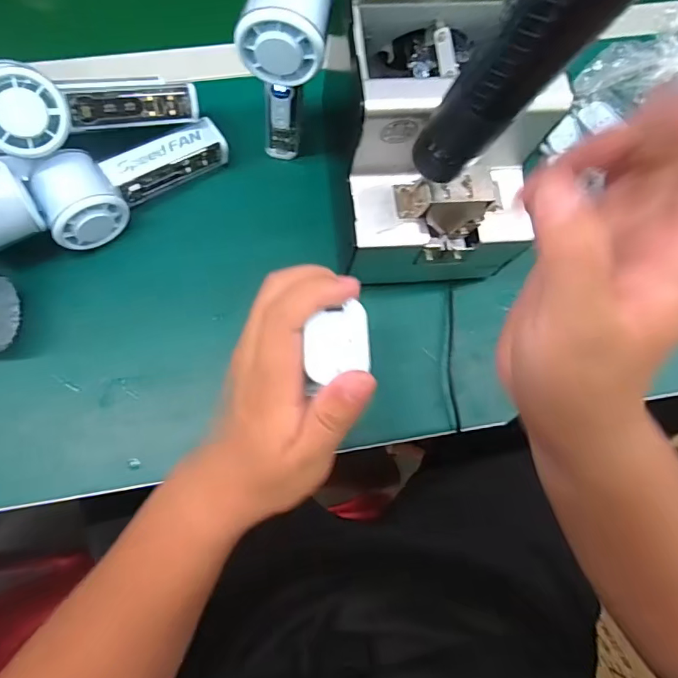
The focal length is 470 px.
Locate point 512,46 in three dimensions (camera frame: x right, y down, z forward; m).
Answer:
(0.065, -0.111, 0.175)

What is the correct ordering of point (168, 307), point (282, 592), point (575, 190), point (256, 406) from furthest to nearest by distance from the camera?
point (168, 307) → point (282, 592) → point (256, 406) → point (575, 190)

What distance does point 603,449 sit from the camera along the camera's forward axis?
21.1 cm

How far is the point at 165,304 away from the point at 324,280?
25.9 cm

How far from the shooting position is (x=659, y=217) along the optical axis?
0.182m

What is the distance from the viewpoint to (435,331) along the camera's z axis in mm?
369

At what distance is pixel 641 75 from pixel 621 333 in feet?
1.329

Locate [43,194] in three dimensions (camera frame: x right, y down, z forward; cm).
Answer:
(-22.4, -10.9, 32.7)

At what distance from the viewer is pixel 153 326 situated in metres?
0.417

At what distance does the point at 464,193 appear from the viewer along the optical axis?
30.3 cm

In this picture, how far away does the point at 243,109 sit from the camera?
0.382 metres

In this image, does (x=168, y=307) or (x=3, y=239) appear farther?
(x=168, y=307)

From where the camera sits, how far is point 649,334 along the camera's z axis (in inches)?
6.98

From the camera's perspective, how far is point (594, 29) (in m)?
0.167

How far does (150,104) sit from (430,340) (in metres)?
0.284

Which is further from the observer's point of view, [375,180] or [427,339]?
[427,339]

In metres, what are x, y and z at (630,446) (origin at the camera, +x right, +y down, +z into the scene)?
(0.120, 0.043, 0.216)

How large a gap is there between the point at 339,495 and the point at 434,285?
42.5 centimetres

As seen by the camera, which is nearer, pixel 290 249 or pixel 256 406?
pixel 256 406

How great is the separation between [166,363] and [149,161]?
177 millimetres

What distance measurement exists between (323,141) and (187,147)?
119 mm

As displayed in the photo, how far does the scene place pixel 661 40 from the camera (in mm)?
451

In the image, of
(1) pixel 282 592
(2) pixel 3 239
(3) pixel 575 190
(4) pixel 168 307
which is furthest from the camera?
(4) pixel 168 307
